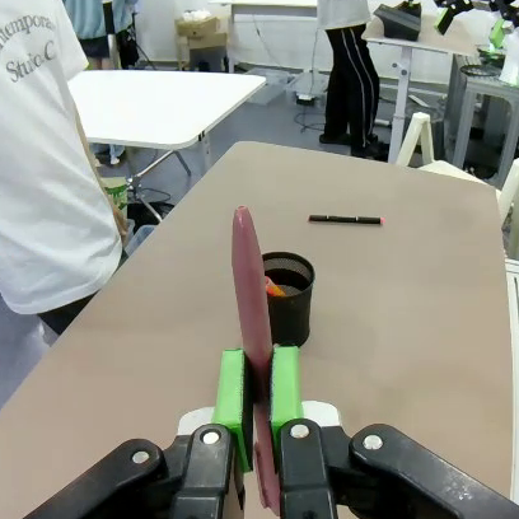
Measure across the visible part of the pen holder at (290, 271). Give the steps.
True span ≈ 11.7 cm
Edges: (287, 254), (297, 345)
Apparent span = √((297 − 287)² + (345 − 254)²) = 92 px
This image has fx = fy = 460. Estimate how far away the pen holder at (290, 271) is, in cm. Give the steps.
Depth = focal length × true span ÷ apparent span = 460 × 11.7 ÷ 92 = 58.5 cm
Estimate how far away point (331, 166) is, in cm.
97.4
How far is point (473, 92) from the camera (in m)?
2.067
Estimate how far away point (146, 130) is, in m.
1.146
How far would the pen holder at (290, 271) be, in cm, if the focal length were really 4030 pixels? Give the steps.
Depth = focal length × true span ÷ apparent span = 4030 × 11.7 ÷ 92 = 512.5 cm
